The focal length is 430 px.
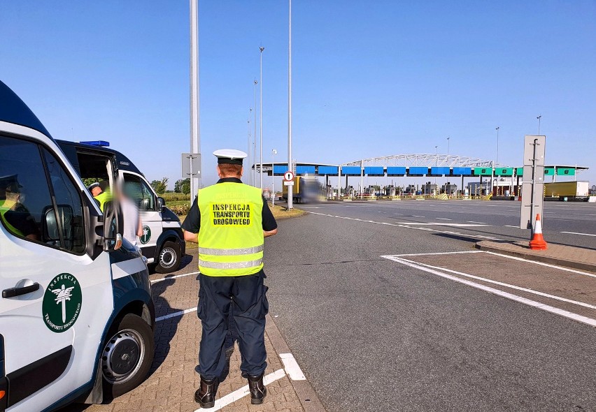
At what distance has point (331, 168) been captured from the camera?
78.1 meters

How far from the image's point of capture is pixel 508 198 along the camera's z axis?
6906cm

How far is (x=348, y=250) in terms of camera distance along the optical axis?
1109cm

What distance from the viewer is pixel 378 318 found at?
5.25 m

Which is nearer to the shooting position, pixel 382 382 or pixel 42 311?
pixel 42 311

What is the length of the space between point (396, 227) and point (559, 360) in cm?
1332

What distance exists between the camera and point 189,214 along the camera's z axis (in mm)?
3285

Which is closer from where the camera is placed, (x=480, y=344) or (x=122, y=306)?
(x=122, y=306)

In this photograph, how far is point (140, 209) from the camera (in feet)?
25.4

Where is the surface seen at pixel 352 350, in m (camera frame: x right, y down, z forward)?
(0.53, 1.42, 4.24)

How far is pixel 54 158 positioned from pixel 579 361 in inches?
181

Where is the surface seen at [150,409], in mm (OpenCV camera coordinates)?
(-1069, 1473, 3117)

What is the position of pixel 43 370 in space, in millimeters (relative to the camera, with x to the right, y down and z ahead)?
(-1426, 921, 2412)

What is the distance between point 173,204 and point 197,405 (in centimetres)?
2257

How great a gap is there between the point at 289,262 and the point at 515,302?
4727 millimetres

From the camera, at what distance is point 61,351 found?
2557 mm

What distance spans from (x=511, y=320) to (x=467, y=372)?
71.3 inches

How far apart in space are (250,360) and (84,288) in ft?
4.18

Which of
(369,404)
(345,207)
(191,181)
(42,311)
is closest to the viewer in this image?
(42,311)

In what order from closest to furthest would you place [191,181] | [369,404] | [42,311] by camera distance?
[42,311] < [369,404] < [191,181]

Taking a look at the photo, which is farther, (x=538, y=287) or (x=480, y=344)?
(x=538, y=287)

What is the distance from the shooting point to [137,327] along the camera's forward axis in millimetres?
3391

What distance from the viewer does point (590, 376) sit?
11.8 ft
